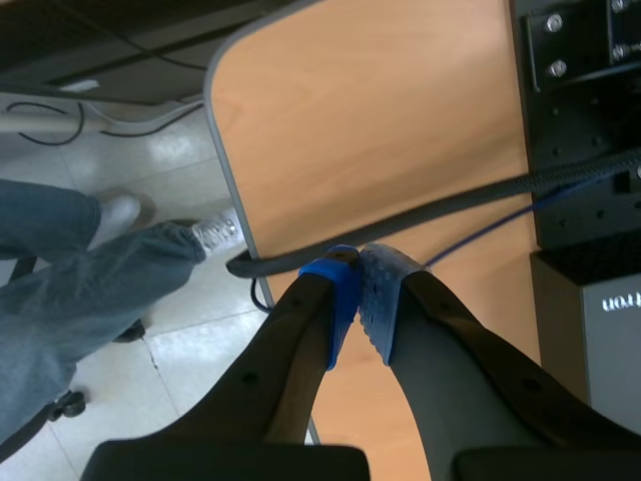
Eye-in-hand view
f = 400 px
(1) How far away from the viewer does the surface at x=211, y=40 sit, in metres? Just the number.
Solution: 0.563
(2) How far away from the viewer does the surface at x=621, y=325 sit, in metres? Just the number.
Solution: 0.274
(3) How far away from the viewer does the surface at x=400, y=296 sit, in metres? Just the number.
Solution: 0.106
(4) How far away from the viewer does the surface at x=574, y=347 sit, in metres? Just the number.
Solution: 0.296
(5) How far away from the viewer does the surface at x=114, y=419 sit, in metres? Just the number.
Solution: 1.314
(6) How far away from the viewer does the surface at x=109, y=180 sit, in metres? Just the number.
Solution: 1.088
